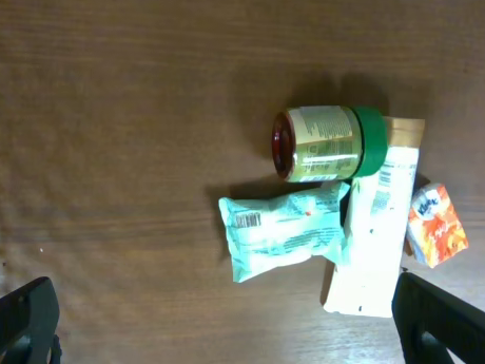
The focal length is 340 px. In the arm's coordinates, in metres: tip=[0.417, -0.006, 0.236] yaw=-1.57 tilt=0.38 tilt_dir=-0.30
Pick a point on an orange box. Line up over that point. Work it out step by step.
Orange box: at (435, 233)
Where the gripper would land: (197, 185)
Error right in the picture ≈ 0.244 m
Error up in the picture ≈ -0.048 m
Picture right, in the arm's axes = (cos(yaw), sin(yaw)) = (cos(-1.57), sin(-1.57)) = (0.001, -1.000)
Picture up, in the arm's axes = (-sin(yaw), cos(yaw)) = (1.000, 0.001)
Move = error right · picture right + error up · picture up = 0.244 · (0.001, -1.000) + (-0.048) · (1.000, 0.001) = (-0.048, -0.244) m
New position = tip + move = (0.417, -0.006) + (-0.048, -0.244) = (0.369, -0.250) m
Length of the move = √((-0.048)² + (-0.244)²) = 0.249 m
Lined up to begin with (within 0.02 m)? 0.249 ≥ 0.02, so no
